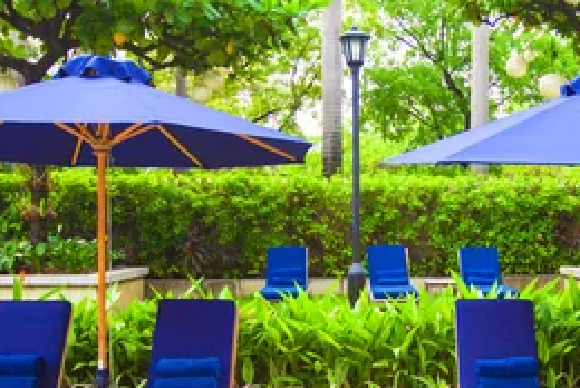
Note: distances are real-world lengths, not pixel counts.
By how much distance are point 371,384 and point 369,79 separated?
20.0 m

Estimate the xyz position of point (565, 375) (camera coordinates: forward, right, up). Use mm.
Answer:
(5707, 2377, -1568)

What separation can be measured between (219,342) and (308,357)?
3.00 ft

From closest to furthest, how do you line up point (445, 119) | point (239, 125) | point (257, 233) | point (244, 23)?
point (239, 125)
point (244, 23)
point (257, 233)
point (445, 119)

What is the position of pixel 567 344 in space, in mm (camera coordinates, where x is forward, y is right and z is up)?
(5623, 2353, -1275)

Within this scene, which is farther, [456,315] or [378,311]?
[378,311]

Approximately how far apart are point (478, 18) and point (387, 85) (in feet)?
47.0

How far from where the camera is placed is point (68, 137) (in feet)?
20.4

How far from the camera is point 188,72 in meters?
9.99

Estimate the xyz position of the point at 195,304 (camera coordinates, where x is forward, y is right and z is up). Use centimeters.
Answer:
(551, -72, -87)

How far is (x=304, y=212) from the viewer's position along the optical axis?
11260 millimetres

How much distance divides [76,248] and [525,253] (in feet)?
22.5

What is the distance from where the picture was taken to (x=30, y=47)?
10.1 meters

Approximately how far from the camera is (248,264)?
11.4m

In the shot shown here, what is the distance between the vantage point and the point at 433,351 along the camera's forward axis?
5.84 m

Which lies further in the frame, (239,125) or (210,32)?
(210,32)

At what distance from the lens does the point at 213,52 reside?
29.3ft

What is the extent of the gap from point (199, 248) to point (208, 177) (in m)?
1.14

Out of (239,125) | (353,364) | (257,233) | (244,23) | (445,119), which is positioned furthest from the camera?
(445,119)

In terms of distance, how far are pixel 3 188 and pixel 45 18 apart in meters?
3.21

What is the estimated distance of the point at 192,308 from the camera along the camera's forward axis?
18.1 feet

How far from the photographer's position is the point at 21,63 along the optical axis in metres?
9.44
